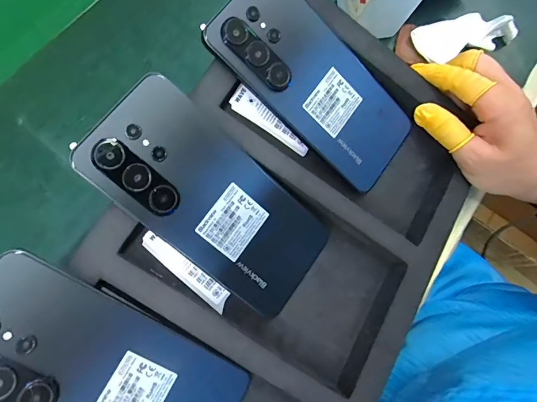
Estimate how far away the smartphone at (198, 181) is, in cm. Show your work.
Edges: (109, 112), (307, 273)
True size across the line of sight ~ 16.4 cm
Apparent size = sqrt((307 - 109)**2 + (273 - 112)**2) = 255 px
Focal length ~ 350 px
Distance from the camera = focal length * true size / apparent size = 350 * 16.4 / 255 = 22.5 cm
